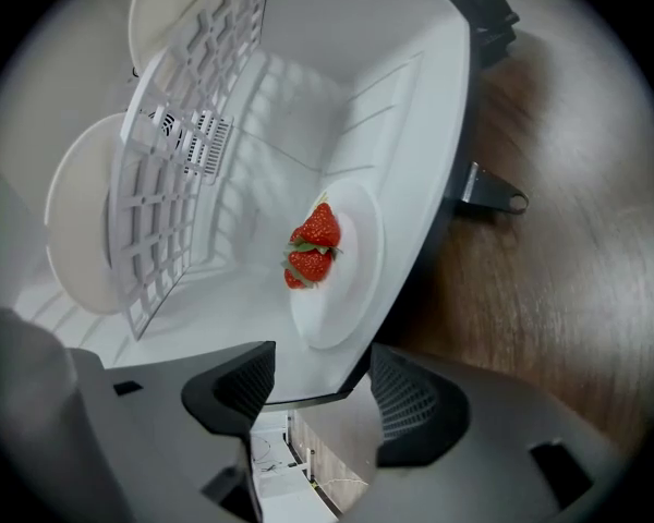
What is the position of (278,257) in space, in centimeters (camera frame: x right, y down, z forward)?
(-8.1, -0.7, 26.7)

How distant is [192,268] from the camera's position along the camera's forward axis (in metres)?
0.201

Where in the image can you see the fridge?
[411,108]

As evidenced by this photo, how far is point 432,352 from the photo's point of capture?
112 millimetres

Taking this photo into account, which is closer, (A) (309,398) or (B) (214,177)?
(A) (309,398)

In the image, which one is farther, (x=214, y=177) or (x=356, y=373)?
(x=214, y=177)

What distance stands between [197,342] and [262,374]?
0.086m

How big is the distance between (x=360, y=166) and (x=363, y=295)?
0.121 m

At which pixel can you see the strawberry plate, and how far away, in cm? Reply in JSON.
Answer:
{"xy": [355, 265], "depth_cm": 13.1}

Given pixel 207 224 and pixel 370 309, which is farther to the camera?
pixel 207 224

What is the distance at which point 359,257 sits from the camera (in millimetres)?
129

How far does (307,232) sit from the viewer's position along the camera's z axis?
15.6cm

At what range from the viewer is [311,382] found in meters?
0.123

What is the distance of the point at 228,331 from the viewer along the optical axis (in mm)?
138

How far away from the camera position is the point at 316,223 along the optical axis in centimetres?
15.6

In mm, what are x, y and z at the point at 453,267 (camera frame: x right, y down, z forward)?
(99, 4, 111)

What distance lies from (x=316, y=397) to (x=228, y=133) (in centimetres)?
33.0

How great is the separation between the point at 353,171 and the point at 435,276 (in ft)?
0.411

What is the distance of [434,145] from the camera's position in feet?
0.267
